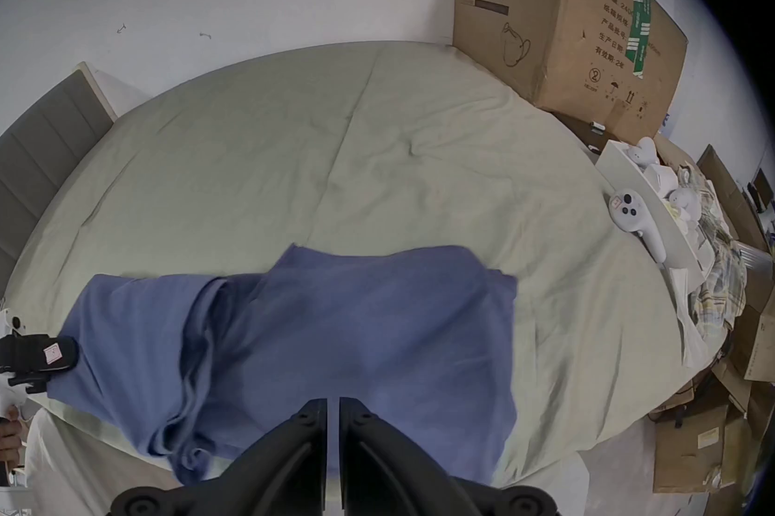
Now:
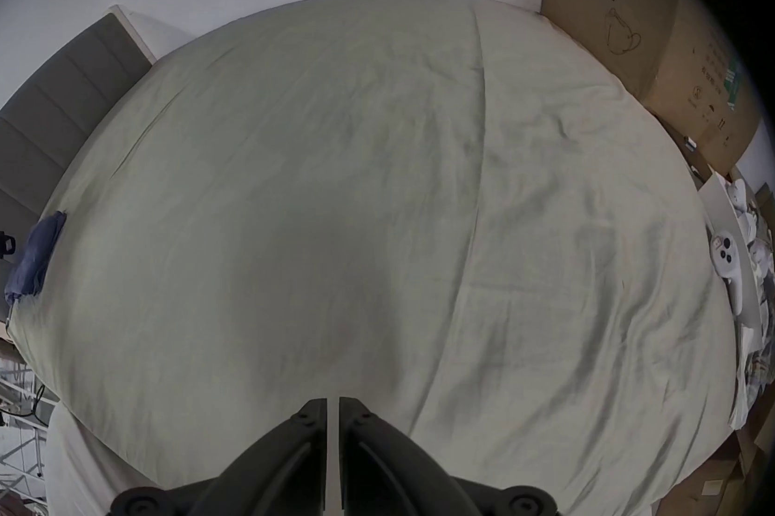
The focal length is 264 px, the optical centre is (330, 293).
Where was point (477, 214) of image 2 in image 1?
[313, 229]
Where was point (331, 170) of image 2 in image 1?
[224, 216]
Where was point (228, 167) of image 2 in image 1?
[163, 218]
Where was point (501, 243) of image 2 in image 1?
[327, 245]
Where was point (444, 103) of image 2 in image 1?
[310, 153]
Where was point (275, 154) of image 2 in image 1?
[193, 208]
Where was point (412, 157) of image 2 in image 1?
[276, 198]
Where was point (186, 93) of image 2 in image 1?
[139, 157]
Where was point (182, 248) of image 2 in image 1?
[132, 276]
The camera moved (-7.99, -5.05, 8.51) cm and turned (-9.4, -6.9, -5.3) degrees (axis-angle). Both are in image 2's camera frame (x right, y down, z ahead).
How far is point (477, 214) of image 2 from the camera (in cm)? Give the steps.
Same point in image 1: (313, 229)
Lens distortion: too large to triangulate
Estimated depth ~ 15.9 cm
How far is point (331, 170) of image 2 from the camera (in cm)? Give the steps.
Same point in image 1: (224, 216)
Lens distortion: too large to triangulate
Estimated depth ~ 19.5 cm
